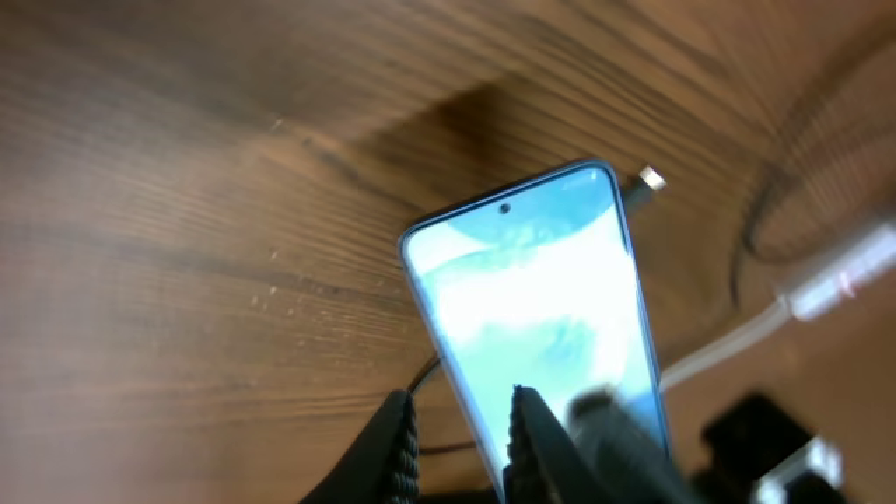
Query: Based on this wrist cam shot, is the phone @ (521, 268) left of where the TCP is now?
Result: No.
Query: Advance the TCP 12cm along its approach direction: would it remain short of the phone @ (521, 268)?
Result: No.
